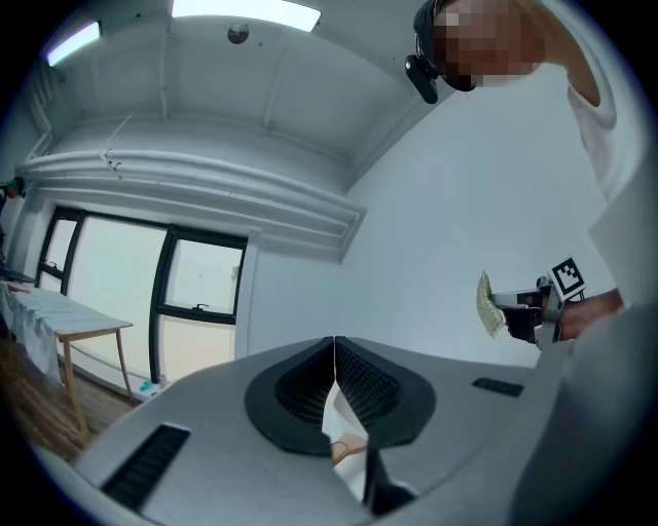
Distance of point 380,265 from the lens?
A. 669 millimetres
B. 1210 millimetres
B

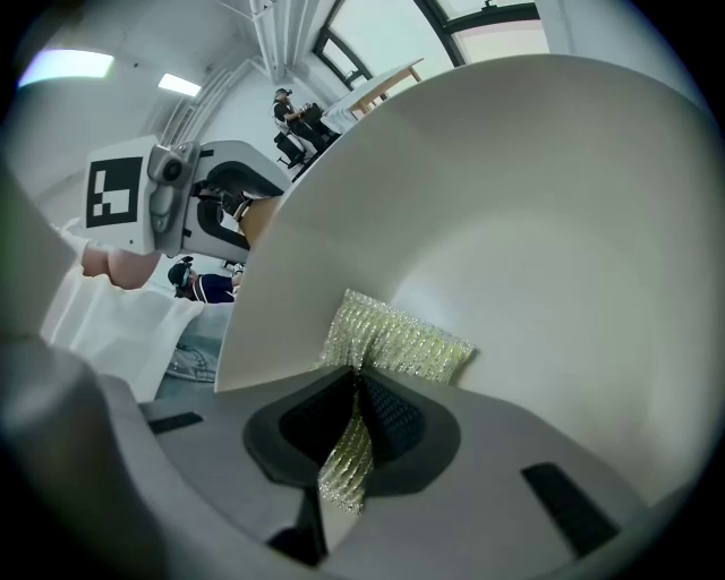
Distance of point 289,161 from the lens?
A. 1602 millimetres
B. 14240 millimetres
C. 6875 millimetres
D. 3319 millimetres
D

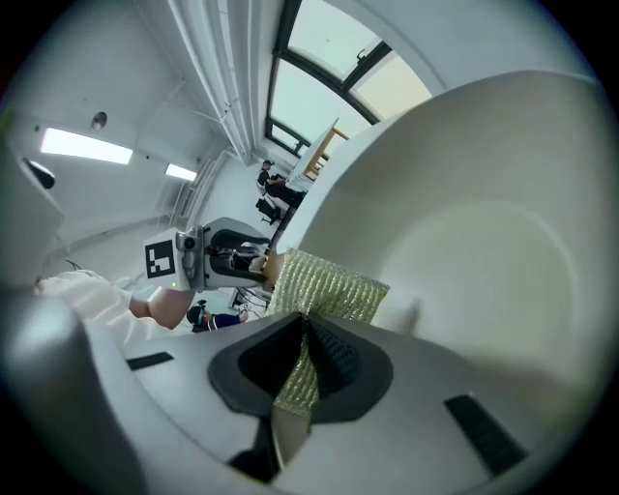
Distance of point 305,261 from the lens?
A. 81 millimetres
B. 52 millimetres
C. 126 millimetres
C

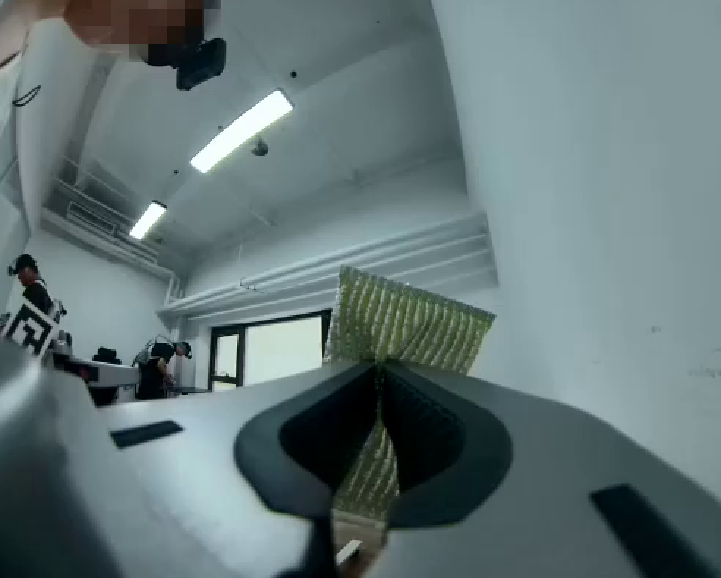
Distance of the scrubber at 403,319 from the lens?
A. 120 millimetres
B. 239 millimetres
A

